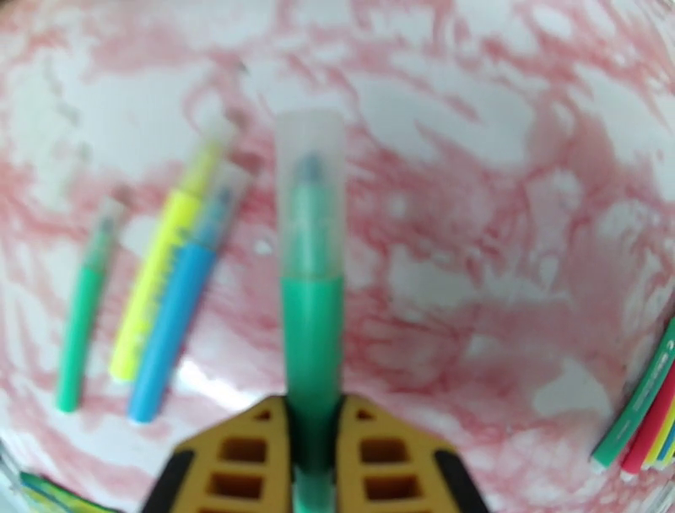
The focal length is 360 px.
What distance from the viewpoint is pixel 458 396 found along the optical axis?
13.1 cm

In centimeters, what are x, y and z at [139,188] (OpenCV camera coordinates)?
(-8.8, -2.7, 15.4)

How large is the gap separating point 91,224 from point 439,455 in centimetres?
18.4

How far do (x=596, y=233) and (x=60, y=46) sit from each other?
0.36m

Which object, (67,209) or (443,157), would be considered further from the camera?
(67,209)

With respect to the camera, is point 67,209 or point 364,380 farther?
point 67,209

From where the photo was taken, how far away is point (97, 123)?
0.16m

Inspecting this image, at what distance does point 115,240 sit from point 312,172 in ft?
0.42

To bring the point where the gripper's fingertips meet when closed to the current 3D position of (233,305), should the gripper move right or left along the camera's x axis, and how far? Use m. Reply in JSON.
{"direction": "left", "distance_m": 0.039}

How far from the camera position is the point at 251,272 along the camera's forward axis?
0.475 feet

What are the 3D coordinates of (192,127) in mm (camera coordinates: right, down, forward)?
(-60, -55, 153)

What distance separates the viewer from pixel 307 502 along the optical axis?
3.03 inches

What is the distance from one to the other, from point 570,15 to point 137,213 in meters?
0.27

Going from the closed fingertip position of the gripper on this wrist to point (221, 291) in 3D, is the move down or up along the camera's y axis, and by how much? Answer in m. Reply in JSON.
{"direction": "up", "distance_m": 0.028}

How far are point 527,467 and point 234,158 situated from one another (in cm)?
20.9

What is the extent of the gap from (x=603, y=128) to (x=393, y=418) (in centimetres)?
17.5

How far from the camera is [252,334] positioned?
0.14 metres

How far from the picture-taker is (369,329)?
138mm

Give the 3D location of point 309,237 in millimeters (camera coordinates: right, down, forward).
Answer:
(-2, -1, 71)

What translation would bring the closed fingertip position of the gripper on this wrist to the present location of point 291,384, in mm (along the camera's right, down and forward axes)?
(-9, -16, -12)

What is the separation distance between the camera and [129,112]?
159 millimetres

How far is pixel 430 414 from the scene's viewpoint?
0.13m

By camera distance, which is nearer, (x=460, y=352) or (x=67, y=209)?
(x=460, y=352)

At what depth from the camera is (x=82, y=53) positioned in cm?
17.0

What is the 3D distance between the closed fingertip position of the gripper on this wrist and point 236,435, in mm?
30
